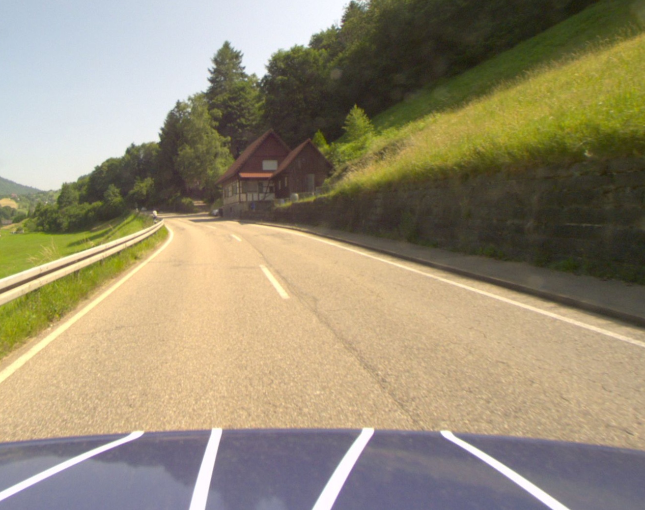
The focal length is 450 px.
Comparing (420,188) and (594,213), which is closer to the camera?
(594,213)

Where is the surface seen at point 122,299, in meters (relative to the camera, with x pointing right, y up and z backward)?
(-3.75, -0.86, -7.89)

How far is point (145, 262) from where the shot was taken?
12.9 metres

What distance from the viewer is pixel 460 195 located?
13.3 m

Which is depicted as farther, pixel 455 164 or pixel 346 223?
pixel 346 223

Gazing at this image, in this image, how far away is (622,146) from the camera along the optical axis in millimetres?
8645

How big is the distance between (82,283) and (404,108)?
54.2 m

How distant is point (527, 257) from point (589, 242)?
151 centimetres

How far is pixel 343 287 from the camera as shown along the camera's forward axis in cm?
896

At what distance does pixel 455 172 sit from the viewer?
530 inches

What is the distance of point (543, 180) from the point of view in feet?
33.8

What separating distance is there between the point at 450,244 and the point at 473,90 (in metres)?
29.0

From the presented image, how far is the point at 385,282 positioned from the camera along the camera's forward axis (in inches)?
378

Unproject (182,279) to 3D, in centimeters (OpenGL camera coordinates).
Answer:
(-327, -58, -995)

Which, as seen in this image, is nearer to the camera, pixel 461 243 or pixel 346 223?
pixel 461 243

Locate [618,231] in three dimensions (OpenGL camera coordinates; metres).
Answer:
(4.59, 0.45, -8.60)

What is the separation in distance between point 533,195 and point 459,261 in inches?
89.3

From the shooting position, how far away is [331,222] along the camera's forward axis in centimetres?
2450

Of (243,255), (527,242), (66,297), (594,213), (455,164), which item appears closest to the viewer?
(66,297)

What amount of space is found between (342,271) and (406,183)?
21.6 feet

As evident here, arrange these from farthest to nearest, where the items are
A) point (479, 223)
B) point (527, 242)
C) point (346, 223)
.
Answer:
point (346, 223) → point (479, 223) → point (527, 242)

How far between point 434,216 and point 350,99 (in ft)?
215

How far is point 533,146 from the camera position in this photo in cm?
1054
